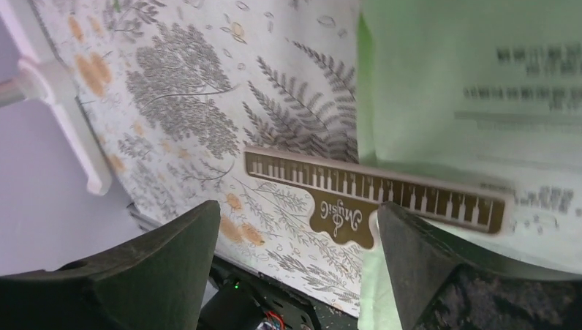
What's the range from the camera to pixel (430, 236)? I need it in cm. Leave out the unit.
9.5
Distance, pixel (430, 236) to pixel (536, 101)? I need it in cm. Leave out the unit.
4.8
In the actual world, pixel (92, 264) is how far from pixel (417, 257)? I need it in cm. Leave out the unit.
9.0
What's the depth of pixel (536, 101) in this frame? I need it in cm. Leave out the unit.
8.3
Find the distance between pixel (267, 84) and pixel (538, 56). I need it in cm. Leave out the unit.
13.4
